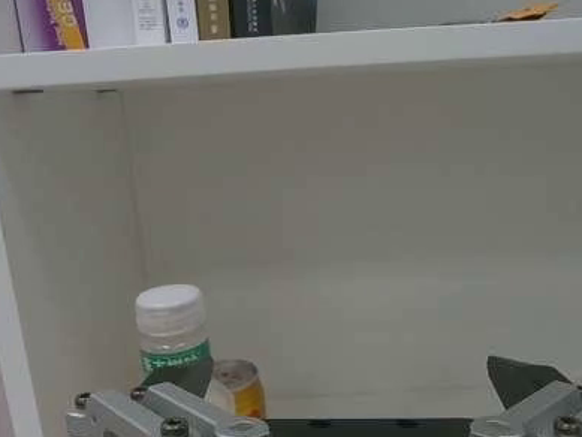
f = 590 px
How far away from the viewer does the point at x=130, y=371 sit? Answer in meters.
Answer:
Somewhere near 0.538 meters.
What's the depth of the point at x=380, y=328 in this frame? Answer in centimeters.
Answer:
59.8 centimeters from the camera.
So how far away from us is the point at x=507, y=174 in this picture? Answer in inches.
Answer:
That's 22.0 inches.
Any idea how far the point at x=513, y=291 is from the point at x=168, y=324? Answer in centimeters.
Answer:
Approximately 38.3 centimeters.
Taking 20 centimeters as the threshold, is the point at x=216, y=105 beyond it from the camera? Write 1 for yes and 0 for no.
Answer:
1
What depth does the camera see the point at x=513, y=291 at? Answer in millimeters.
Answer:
Roughly 583 millimeters.
